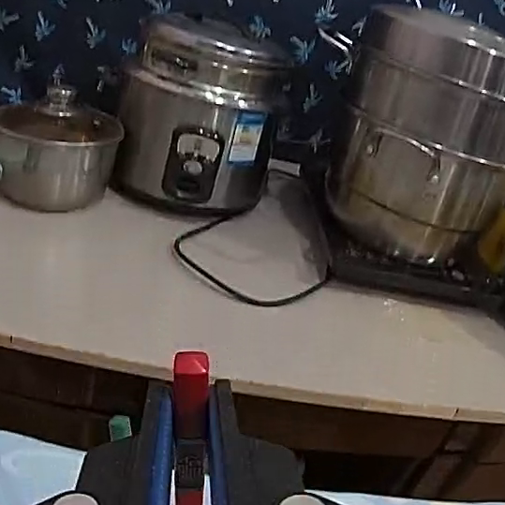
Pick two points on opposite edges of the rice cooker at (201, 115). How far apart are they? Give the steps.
Physical span ≈ 22.4 cm
Opposite edges: (121, 97), (274, 133)
Apparent span = √((274 - 121)² + (133 - 97)²) = 157 px
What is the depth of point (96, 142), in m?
0.75
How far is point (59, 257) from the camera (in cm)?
68.2
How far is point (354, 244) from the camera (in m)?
0.77
